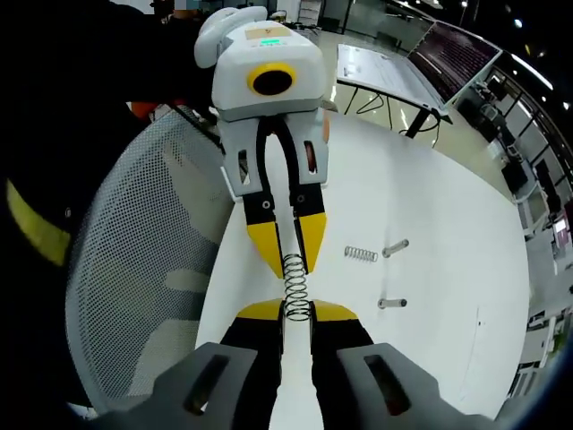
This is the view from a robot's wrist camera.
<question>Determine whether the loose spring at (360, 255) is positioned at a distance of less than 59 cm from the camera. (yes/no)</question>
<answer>Yes</answer>
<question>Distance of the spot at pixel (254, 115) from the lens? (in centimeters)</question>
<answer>12.3 cm</answer>
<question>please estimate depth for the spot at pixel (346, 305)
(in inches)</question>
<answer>9.9 in</answer>
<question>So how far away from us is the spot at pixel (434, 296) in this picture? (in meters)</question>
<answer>0.260 m</answer>
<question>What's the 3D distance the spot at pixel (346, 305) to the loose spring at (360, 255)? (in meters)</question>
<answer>0.081 m</answer>
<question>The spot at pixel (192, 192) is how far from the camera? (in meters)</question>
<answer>0.236 m</answer>
